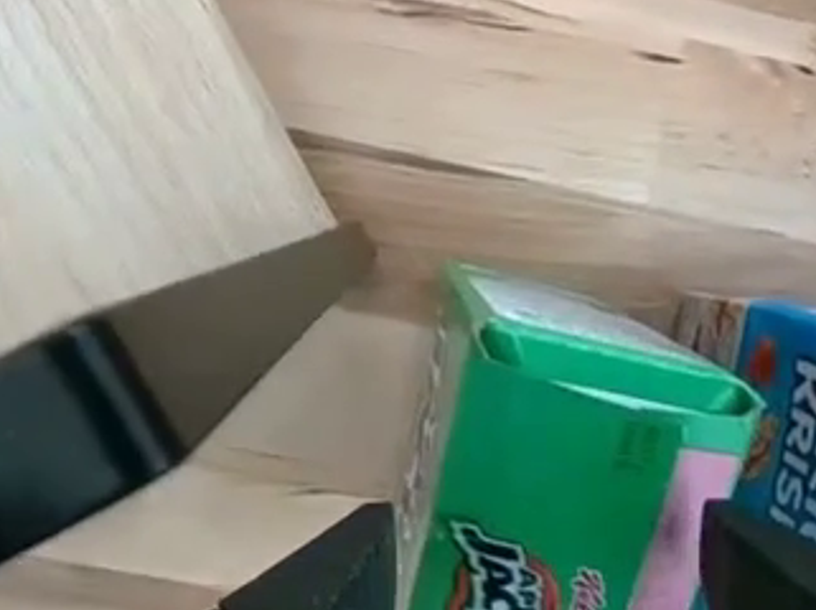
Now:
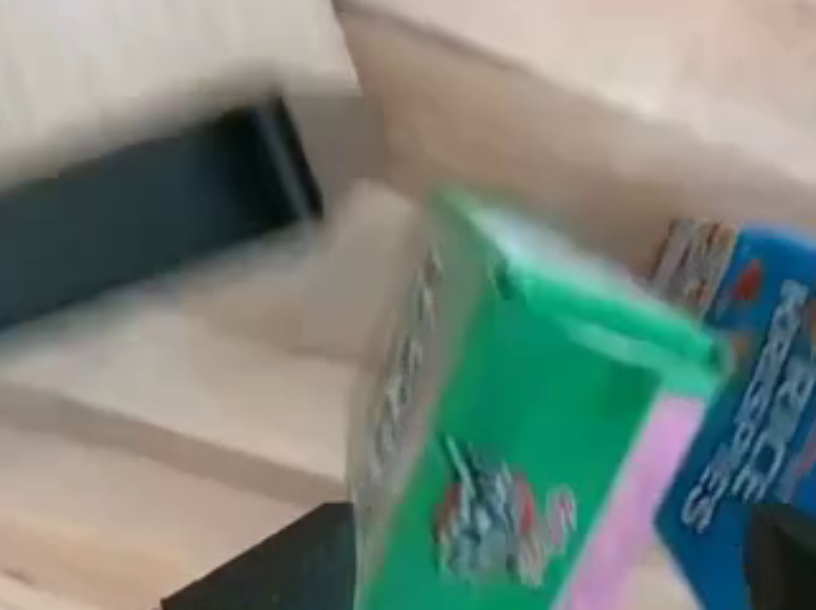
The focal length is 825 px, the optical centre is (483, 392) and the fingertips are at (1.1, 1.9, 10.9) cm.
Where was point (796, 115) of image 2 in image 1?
[792, 176]
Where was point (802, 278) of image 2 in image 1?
[815, 356]
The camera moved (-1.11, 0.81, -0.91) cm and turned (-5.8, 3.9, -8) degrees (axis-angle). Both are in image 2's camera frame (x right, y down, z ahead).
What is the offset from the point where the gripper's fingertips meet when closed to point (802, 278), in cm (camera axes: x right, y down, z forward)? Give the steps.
Match in image 1: (815, 356)
Lens distortion: small
Corrected for the turn = (815, 356) rotated by (5.8, -3.9, 8) degrees = (761, 316)
Parallax in x = 761 − 802 = -41 px
Pixels from centre = 761 − 483 = 278 px
Depth = (focal length × move right − pixels from centre × move ahead) / parallax = (825 × (-1.11) − 278 × (-0.91)) / (-41) = (-915.75 − (-252.98)) / (-41) = -662.77 / (-41) = 16.2 cm
Right of the camera = (x − centre x) × depth / focal length = (802 − 483) × 16.2 / 825 = 6.3 cm
Down from the camera = (y − centre y) × depth / focal length = (278 − 392) × 16.2 / 825 = -2.2 cm
Offset = (right, down, depth) − fingertips = (6.3, -2.2, 16.2) − (1.1, 1.9, 10.9) = (5.2, -4.1, 5.3) cm
Is that point where the fingertips would close? no
